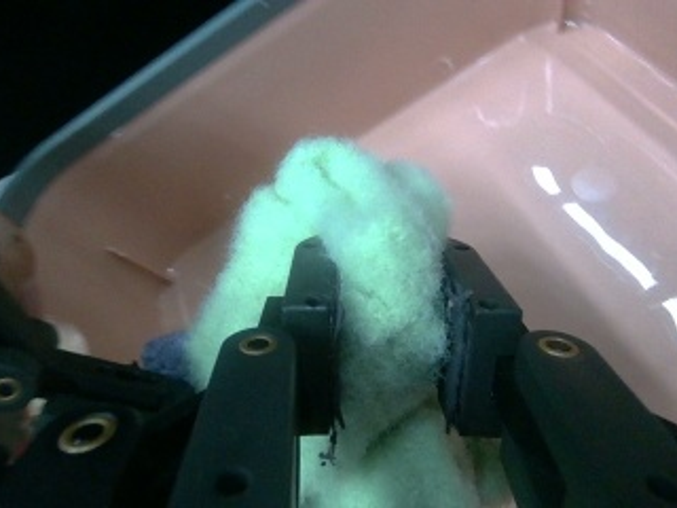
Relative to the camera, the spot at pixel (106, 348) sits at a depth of 7 inches.
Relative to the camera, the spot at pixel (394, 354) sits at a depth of 3 inches.
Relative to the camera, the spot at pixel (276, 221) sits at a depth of 4 inches.
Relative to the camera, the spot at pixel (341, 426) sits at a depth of 3 inches.
